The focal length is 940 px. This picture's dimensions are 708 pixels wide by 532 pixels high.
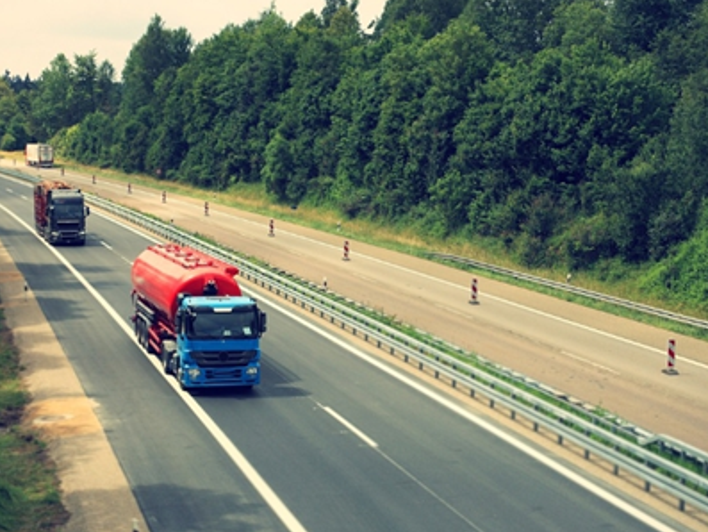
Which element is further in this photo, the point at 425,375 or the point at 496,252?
the point at 496,252

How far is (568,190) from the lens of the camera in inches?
2228

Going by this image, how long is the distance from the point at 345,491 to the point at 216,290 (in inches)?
403

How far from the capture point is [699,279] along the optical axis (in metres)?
44.4

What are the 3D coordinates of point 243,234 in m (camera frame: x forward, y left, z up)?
(67.06, 7.91, 2.24)

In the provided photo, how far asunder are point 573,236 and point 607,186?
10.8 feet

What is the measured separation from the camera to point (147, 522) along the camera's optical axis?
60.6 ft

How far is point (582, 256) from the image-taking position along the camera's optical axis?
5220 centimetres

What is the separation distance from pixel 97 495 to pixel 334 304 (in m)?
19.2

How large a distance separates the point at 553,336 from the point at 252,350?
47.8 ft

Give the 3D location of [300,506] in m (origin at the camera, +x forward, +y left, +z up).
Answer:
(19.17, 1.09, -4.86)

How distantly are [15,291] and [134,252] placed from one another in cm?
1343

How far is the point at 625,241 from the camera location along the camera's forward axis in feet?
163

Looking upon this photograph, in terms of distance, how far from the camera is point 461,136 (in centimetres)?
6466

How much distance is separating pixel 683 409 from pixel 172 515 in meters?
15.7

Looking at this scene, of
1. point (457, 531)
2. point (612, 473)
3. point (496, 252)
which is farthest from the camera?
point (496, 252)

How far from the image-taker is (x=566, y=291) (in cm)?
4710

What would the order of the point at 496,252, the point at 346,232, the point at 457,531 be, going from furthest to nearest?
the point at 346,232
the point at 496,252
the point at 457,531

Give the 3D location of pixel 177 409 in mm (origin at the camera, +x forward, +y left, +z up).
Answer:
(26119, 4902, -3979)

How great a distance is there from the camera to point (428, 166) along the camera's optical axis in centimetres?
7010

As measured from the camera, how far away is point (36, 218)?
218 feet

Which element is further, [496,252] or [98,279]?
[496,252]

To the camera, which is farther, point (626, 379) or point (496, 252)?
point (496, 252)
